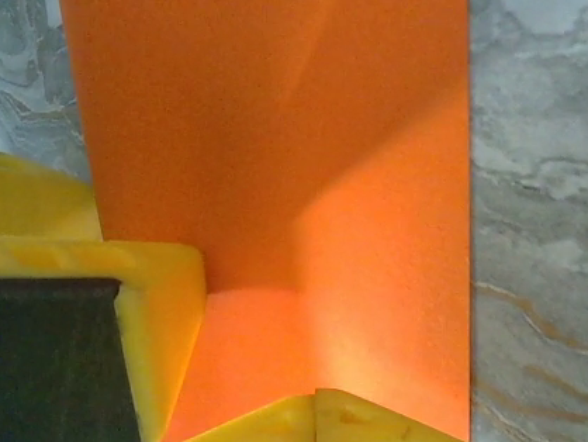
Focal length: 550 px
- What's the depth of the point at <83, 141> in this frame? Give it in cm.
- roughly 16.3 centimetres
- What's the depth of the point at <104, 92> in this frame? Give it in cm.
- roughly 13.6 centimetres
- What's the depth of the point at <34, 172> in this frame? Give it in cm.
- roughly 15.7 centimetres
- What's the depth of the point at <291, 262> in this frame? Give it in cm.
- roughly 11.5 centimetres
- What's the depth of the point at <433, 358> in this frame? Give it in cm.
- roughly 9.8 centimetres
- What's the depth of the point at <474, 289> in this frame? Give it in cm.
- roughly 8.9 centimetres
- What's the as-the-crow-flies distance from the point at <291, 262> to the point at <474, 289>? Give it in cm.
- roughly 4.0 centimetres
